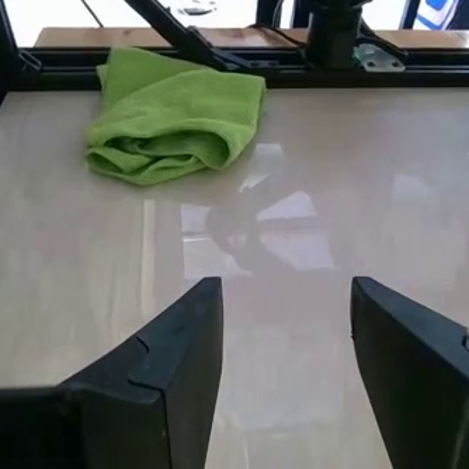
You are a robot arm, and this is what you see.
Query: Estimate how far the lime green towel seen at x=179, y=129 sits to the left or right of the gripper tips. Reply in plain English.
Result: Measured left/right from the fingertips, the lime green towel seen at x=179, y=129 sits 0.069 metres to the left.
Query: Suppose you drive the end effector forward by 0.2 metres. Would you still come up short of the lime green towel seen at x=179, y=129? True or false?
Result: True
